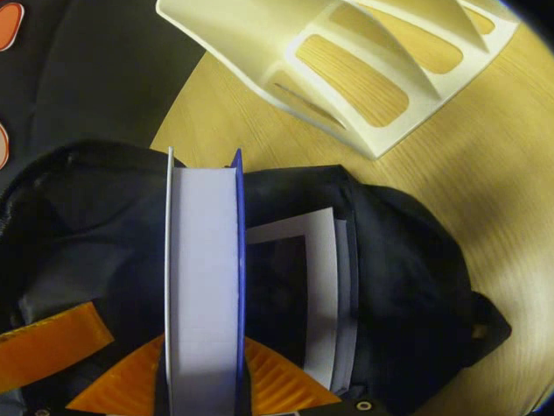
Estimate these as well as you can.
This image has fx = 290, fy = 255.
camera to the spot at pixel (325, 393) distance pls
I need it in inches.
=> approx. 3.3 in
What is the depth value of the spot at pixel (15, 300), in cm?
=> approx. 8.7 cm
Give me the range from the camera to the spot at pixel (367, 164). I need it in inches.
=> approx. 9.2 in
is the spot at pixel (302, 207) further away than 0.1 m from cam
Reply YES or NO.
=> YES
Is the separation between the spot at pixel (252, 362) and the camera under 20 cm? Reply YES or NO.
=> YES
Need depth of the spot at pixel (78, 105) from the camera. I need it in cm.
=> approx. 44.7 cm
